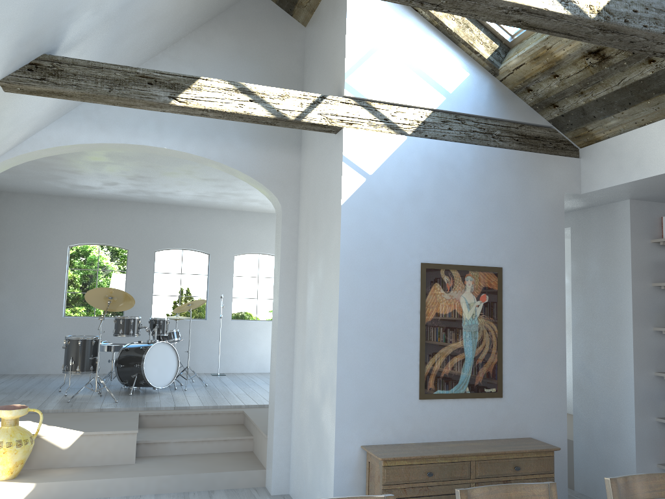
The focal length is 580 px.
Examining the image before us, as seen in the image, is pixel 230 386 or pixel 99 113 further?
pixel 230 386

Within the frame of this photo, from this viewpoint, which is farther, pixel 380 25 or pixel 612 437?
pixel 612 437

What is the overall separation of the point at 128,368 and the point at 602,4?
690 centimetres

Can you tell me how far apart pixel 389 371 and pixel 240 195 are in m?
5.43

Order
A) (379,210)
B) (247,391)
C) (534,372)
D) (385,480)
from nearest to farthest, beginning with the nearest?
(385,480)
(379,210)
(534,372)
(247,391)

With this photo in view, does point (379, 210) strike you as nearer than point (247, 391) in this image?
Yes

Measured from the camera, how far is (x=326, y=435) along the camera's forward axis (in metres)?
4.35

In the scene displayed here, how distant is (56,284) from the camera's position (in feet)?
31.3

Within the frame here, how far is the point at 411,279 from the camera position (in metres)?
4.47

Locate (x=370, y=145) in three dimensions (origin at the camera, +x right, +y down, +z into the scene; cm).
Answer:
(29, -81, 446)

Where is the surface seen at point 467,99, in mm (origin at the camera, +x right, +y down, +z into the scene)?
(1122, -1241, 4774)

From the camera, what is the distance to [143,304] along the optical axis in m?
9.93

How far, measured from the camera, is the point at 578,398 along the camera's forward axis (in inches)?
223

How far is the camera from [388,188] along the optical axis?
448cm

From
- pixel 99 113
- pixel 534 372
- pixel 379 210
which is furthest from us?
pixel 99 113

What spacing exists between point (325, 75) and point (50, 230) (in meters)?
6.65

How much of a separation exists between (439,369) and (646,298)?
216 centimetres

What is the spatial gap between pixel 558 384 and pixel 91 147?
4536mm

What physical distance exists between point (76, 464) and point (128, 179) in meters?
4.10

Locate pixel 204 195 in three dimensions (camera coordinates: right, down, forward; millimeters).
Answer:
(-2040, -867, 9206)

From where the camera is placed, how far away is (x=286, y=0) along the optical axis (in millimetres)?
5525

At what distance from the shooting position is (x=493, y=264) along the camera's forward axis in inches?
185

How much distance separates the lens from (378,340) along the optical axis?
14.2 feet
